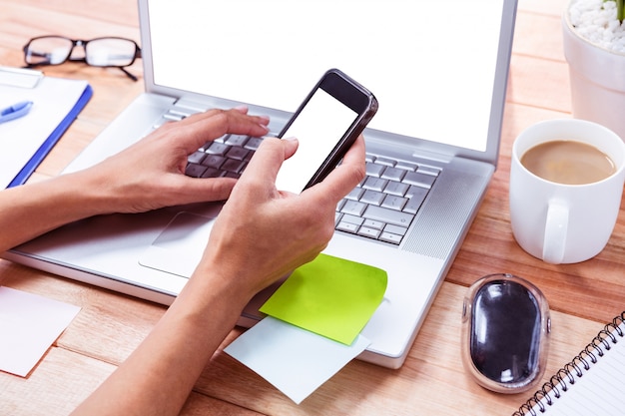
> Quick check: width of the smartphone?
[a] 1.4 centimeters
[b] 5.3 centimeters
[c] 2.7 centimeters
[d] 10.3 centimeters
[b]
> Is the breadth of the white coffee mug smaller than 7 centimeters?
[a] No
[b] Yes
[a]
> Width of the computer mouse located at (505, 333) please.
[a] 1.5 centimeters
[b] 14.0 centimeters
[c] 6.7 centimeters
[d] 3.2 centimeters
[c]
